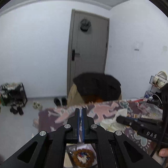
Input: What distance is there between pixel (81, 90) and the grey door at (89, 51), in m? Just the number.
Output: 1.205
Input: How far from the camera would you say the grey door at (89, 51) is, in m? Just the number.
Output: 1.596
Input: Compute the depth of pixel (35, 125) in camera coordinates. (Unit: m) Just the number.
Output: 0.373
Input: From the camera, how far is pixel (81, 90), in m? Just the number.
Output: 0.658
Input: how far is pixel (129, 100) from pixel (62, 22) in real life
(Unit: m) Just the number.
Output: 1.679
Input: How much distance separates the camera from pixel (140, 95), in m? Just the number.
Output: 0.948
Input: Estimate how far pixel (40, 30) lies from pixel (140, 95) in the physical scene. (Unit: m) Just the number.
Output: 2.031
